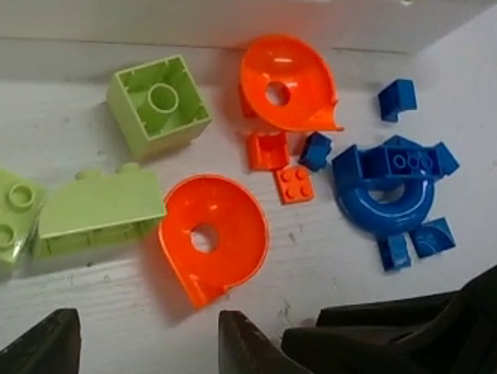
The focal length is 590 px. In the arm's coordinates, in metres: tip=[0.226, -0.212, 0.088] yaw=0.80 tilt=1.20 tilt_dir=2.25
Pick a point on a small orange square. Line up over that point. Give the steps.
Small orange square: pixel (294, 186)
Going straight down, the gripper lands at: (99, 362)
Offset right in the picture ≈ 0.086 m
Offset up in the picture ≈ 0.082 m
Picture right, in the arm's axes = (cos(yaw), sin(yaw)) = (cos(0.80), sin(0.80)) = (0.697, 0.717)
Picture up, in the arm's axes = (-sin(yaw), cos(yaw)) = (-0.717, 0.697)
Move = offset right · picture right + offset up · picture up = 0.086 · (0.697, 0.717) + 0.082 · (-0.717, 0.697) = (0.001, 0.119) m
New position = tip + move = (0.226, -0.212) + (0.001, 0.119) = (0.227, -0.093) m
Distance to move = √(0.001² + 0.119²) = 0.119 m
Lined up before moving (within 0.02 m)? 0.119 ≥ 0.02, so no
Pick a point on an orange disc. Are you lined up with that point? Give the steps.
Orange disc: pixel (214, 205)
Going straight down, the gripper lands at: (99, 362)
Offset right in the picture ≈ 0.043 m
Offset up in the picture ≈ 0.064 m
Picture right, in the arm's axes = (cos(yaw), sin(yaw)) = (cos(0.80), sin(0.80)) = (0.697, 0.717)
Picture up, in the arm's axes = (-sin(yaw), cos(yaw)) = (-0.717, 0.697)
Move = offset right · picture right + offset up · picture up = 0.043 · (0.697, 0.717) + 0.064 · (-0.717, 0.697) = (-0.016, 0.075) m
New position = tip + move = (0.226, -0.212) + (-0.016, 0.075) = (0.210, -0.137) m
Distance to move = √((-0.016)² + 0.075²) = 0.077 m
Lined up (within 0.02 m)? 0.077 ≥ 0.02, so no
